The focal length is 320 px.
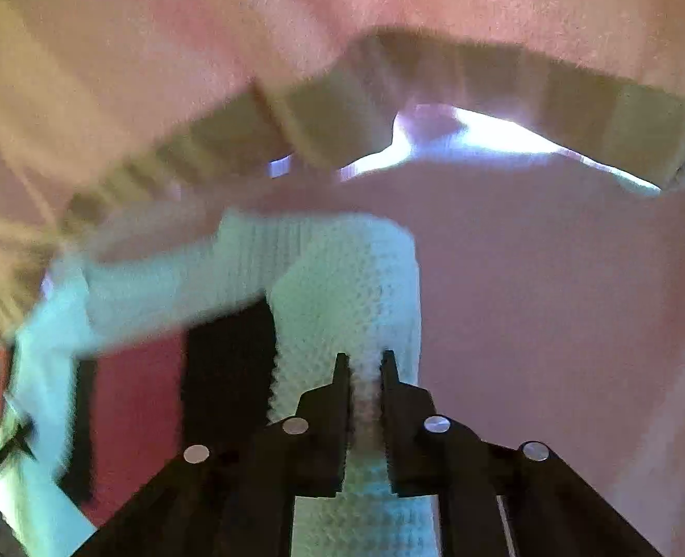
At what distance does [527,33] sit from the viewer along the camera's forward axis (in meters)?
0.096

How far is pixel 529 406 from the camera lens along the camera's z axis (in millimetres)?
99

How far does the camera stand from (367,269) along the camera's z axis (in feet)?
0.392

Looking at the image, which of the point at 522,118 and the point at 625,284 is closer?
the point at 625,284

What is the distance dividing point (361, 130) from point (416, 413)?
0.511ft

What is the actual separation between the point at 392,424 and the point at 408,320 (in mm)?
45

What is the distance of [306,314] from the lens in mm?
135

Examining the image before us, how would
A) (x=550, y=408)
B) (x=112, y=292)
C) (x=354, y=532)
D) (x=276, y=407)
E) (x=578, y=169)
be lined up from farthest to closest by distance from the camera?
(x=112, y=292) → (x=578, y=169) → (x=276, y=407) → (x=550, y=408) → (x=354, y=532)

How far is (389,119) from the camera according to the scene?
0.176 metres

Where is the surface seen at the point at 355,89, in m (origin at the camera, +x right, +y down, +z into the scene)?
(0.005, -0.100, 0.150)

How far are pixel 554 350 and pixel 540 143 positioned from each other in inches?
5.18

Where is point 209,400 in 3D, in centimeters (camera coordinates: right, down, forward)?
(-6.4, 5.7, 13.7)

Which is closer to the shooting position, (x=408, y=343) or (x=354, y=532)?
(x=354, y=532)

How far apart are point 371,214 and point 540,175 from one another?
0.100 meters

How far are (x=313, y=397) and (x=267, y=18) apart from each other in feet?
0.502

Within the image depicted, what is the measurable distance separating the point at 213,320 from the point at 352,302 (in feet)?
0.285

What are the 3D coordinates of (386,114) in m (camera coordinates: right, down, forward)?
(0.025, -0.097, 0.172)

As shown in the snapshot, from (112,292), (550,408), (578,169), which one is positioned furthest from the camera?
(112,292)

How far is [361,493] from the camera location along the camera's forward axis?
0.080m

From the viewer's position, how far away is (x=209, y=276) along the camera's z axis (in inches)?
7.08

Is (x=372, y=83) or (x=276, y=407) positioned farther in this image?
(x=372, y=83)

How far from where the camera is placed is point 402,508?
0.076m

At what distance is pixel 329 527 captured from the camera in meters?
0.078
